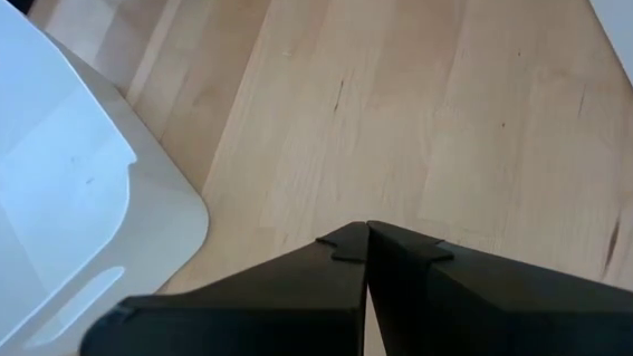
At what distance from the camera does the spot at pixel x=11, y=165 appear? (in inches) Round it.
12 inches
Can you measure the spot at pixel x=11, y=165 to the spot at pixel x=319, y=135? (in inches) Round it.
10 inches
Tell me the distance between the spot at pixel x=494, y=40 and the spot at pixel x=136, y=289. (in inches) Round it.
11 inches
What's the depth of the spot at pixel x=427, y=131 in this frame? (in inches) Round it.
9 inches
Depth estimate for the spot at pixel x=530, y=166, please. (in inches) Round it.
8 inches
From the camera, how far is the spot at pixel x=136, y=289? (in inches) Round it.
9 inches
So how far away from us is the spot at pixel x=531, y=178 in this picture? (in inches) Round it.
8 inches
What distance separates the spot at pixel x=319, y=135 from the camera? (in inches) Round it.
10 inches
